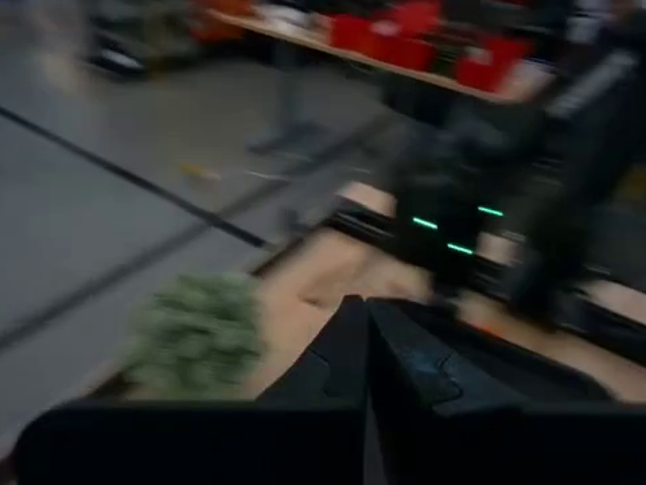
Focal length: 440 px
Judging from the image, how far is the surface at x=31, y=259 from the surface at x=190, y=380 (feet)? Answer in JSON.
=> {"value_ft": 6.2}
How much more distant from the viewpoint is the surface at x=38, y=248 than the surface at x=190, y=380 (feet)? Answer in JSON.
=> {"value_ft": 5.1}
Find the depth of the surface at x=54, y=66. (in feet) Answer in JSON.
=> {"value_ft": 12.8}
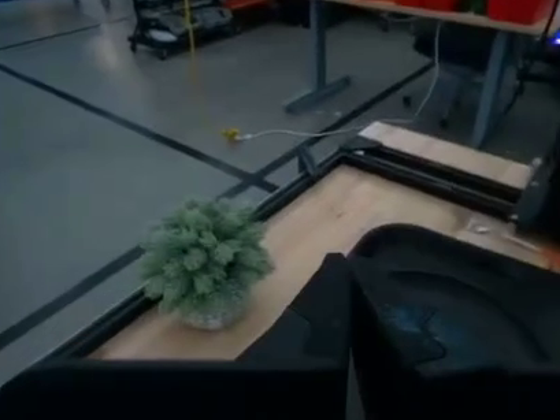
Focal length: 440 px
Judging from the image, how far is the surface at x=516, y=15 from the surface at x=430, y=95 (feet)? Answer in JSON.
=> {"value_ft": 3.9}
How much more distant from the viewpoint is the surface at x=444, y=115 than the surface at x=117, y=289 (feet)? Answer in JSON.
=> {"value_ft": 2.9}
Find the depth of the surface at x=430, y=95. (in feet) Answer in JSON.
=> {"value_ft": 9.7}
